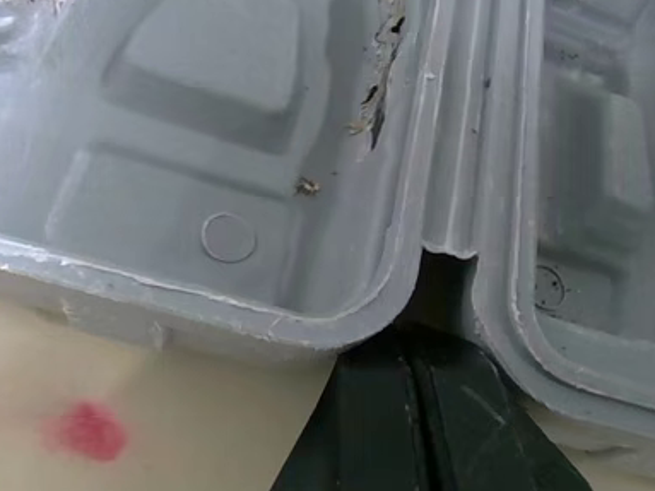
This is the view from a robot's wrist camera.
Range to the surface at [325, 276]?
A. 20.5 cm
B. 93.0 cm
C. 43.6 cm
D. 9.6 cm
D
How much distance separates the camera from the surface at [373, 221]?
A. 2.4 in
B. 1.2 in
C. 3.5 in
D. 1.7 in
C
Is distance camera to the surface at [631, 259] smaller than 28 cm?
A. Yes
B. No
A
